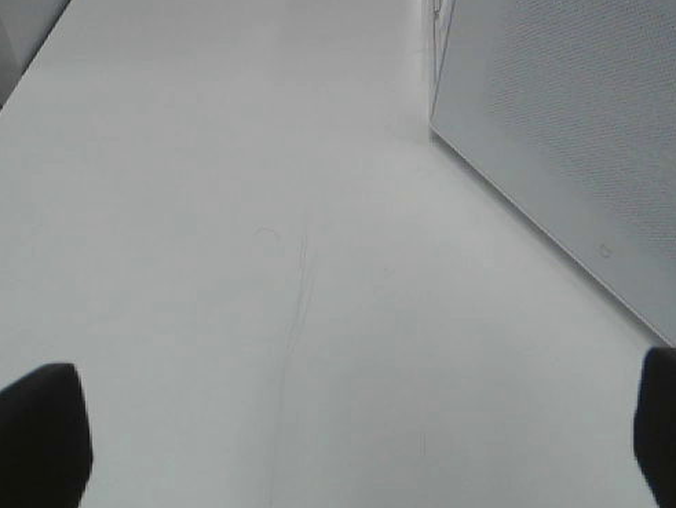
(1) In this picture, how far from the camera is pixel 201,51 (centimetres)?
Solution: 60.8 centimetres
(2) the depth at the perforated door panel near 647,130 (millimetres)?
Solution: 360 millimetres
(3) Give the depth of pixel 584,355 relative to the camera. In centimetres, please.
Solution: 41.6 centimetres
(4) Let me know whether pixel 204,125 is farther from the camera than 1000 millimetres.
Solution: No
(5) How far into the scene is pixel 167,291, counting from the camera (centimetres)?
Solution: 44.0 centimetres
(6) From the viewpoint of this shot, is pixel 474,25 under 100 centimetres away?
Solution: Yes
